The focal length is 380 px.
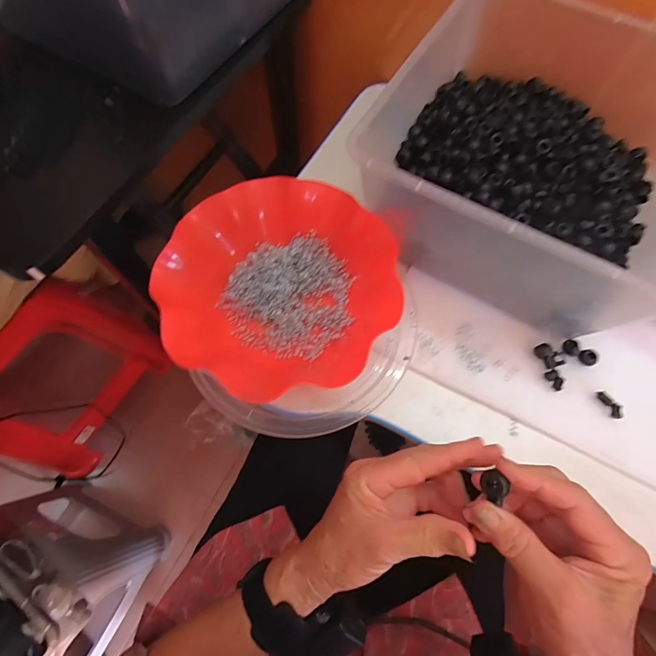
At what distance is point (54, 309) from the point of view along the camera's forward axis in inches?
27.72

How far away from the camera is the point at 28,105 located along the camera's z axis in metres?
0.375

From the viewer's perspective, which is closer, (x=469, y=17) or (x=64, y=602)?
(x=469, y=17)

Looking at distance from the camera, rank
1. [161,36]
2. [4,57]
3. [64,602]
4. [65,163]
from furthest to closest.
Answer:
[64,602], [4,57], [65,163], [161,36]

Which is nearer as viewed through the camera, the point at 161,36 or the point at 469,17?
the point at 161,36

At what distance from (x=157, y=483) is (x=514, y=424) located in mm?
1025

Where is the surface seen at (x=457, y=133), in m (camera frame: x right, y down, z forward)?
(0.139, -0.209, 0.407)

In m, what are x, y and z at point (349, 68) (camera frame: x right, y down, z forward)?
(0.034, -0.406, 0.592)

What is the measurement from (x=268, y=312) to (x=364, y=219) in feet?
0.448

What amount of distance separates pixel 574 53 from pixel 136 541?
43.15 inches

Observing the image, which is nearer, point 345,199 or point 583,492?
point 583,492

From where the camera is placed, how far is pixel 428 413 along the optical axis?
1.249ft

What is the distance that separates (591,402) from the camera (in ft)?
1.219

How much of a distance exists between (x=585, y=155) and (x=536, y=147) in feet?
0.194

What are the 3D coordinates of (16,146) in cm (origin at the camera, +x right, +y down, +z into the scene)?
(-29.4, -17.1, 35.7)

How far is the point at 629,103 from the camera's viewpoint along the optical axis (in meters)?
0.421

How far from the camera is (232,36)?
0.407 metres

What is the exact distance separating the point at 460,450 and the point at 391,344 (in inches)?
5.69

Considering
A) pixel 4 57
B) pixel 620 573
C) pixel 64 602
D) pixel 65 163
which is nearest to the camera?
pixel 620 573

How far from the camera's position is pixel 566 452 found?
0.362 metres

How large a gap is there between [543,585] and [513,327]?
0.250 metres

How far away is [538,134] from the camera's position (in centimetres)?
39.4

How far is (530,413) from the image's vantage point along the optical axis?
0.371 metres
